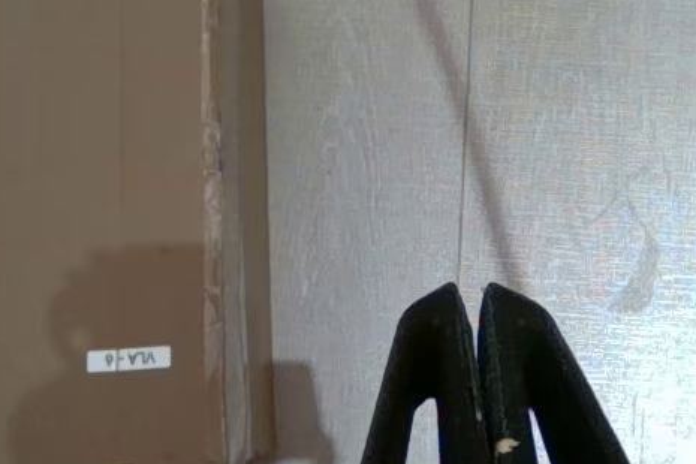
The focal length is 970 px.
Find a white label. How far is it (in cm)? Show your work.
Position in the image: (130, 358)
Edge pixels: (84, 363), (172, 357)
Apparent size = sqrt((172 - 84)^2 + (363 - 357)^2) = 88 px
Real size: about 4.3 cm
Depth = focal length * real size / apparent size = 970 * 4.3 / 88 = 47.4 cm
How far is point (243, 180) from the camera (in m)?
0.536
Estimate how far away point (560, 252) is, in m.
0.596
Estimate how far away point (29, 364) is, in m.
0.472
